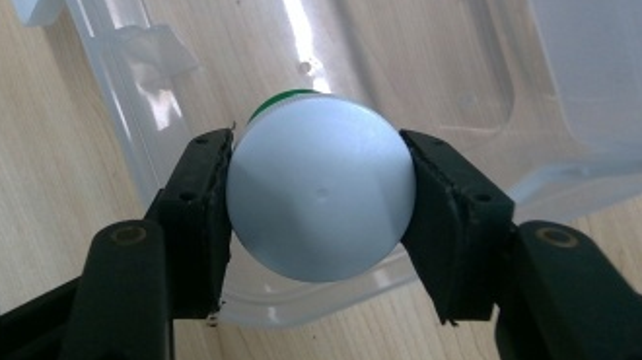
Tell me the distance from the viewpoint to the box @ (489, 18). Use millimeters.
228 millimeters

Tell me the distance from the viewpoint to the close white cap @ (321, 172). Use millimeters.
87 millimeters

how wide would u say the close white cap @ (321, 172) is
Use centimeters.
4.0 centimeters

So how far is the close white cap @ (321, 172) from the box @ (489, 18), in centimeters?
19.0 centimeters

